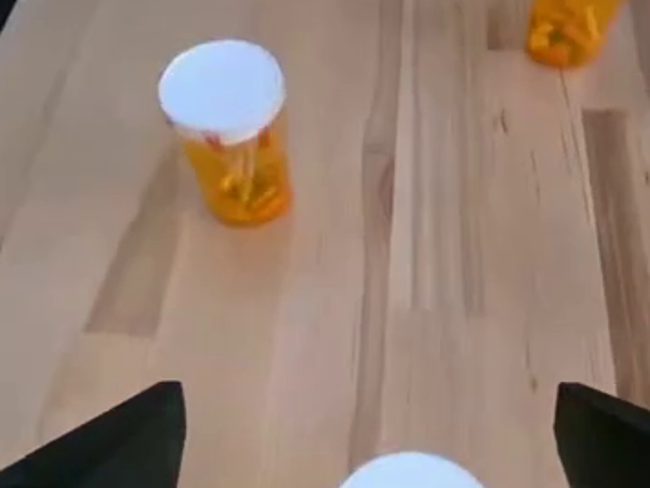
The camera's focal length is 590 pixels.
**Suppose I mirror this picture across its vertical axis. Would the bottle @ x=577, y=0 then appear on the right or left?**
left

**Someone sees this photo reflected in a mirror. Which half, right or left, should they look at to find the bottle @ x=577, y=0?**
left

